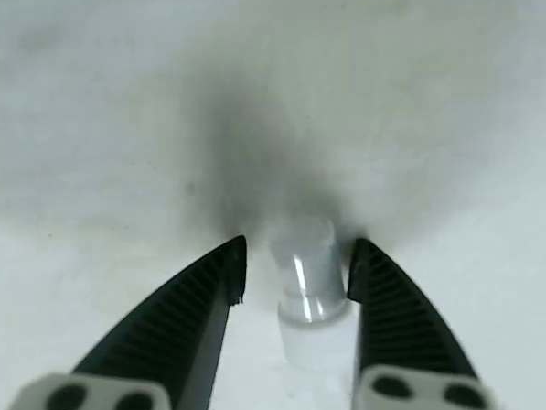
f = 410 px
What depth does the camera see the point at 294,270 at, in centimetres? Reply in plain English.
The z-distance from the camera to the point at 294,270 is 15 centimetres.
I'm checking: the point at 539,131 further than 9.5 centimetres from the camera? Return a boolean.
true
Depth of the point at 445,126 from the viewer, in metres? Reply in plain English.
The camera is separated from the point at 445,126 by 0.15 metres.
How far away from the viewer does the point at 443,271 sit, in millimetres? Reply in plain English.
The z-distance from the camera to the point at 443,271 is 172 millimetres.
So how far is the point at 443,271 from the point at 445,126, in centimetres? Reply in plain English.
distance from the point at 443,271 to the point at 445,126 is roughly 6 centimetres
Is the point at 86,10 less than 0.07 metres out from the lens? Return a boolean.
false
